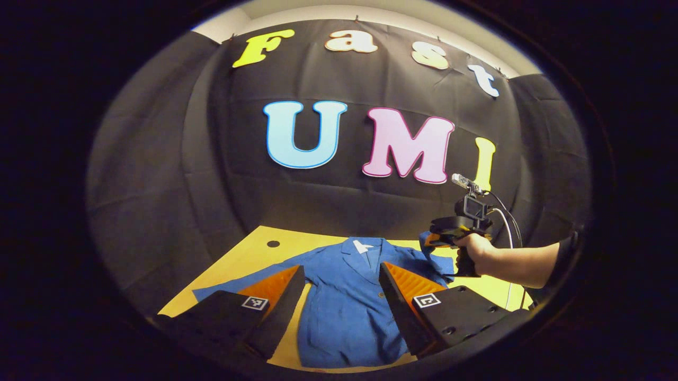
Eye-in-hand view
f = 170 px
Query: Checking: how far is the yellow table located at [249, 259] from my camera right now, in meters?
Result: The yellow table located at [249, 259] has a depth from the camera of 0.469 meters.
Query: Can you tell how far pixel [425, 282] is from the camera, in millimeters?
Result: From the lens, pixel [425, 282] is about 96 millimeters away.
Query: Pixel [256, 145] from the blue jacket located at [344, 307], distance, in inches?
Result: As the crow flies, pixel [256, 145] to the blue jacket located at [344, 307] is 26.5 inches.
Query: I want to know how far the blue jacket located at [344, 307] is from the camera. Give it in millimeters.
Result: From the viewpoint of this photo, the blue jacket located at [344, 307] is 315 millimeters away.
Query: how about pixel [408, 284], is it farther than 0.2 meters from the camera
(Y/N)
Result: N.
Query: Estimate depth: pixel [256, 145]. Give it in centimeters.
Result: Pixel [256, 145] is at a depth of 58.3 centimeters.
